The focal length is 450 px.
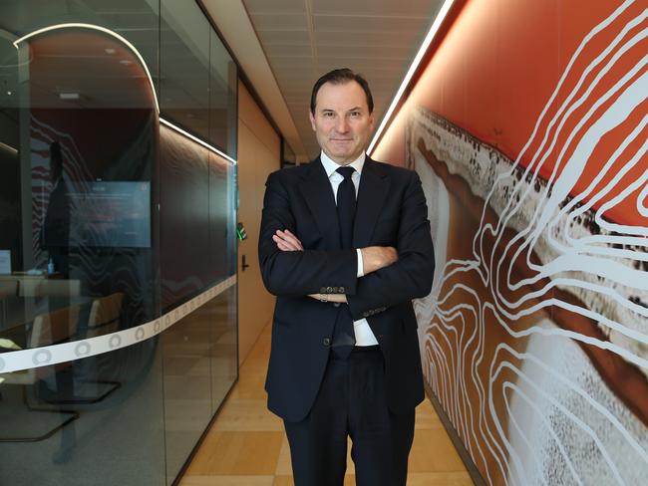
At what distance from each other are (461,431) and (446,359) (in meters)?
0.61

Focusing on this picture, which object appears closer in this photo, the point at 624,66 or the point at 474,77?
the point at 624,66

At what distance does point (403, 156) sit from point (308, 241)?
4.00m

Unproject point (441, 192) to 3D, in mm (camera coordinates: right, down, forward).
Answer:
(952, -409, 3686)

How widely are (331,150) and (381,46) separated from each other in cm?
289

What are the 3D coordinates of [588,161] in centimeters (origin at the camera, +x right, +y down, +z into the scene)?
(92, -28, 158)

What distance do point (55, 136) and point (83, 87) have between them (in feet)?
0.94

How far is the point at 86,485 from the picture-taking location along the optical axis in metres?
2.17

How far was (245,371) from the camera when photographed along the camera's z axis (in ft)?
16.1

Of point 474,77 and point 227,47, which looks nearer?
point 474,77

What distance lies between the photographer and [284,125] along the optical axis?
7.66 m

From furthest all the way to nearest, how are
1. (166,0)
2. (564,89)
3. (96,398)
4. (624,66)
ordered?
(166,0)
(96,398)
(564,89)
(624,66)

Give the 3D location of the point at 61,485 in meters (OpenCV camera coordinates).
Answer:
(-1.21, 1.12, 2.09)

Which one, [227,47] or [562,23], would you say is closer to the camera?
[562,23]

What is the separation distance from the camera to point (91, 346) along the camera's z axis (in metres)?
2.01

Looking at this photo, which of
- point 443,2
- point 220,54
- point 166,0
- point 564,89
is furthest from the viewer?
point 220,54

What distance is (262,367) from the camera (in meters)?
5.04

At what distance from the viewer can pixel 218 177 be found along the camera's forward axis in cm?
379

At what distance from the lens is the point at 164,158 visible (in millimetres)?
2590

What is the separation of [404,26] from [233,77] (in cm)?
172

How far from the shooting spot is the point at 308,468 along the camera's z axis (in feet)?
5.10

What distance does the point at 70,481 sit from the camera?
2.13 metres

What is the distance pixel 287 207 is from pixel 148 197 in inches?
42.9
